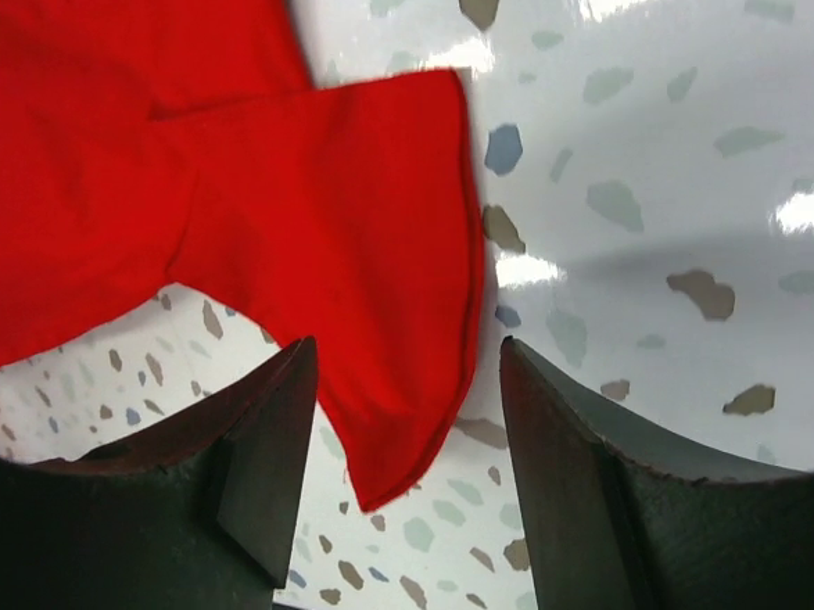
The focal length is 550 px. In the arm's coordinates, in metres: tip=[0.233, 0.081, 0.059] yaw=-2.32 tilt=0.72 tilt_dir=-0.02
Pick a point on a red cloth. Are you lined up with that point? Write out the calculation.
Red cloth: at (149, 144)
Spot straight below the gripper: (478, 295)
Error right in the picture ~ -0.160 m
Error up in the picture ~ 0.043 m
Picture right, in the arm's axes = (cos(yaw), sin(yaw)) = (cos(-2.32), sin(-2.32)) = (-0.681, -0.732)
Picture up, in the arm's axes = (-sin(yaw), cos(yaw)) = (0.732, -0.681)
Move = error right * picture right + error up * picture up = -0.160 * (-0.681, -0.732) + 0.043 * (0.732, -0.681) = (0.140, 0.088) m
Target = tip + move = (0.233, 0.081) + (0.140, 0.088) = (0.373, 0.169) m
Length of the move = sqrt(0.140**2 + 0.088**2) = 0.165 m
Lined up (within 0.02 m)? 0.165 >= 0.02, so no
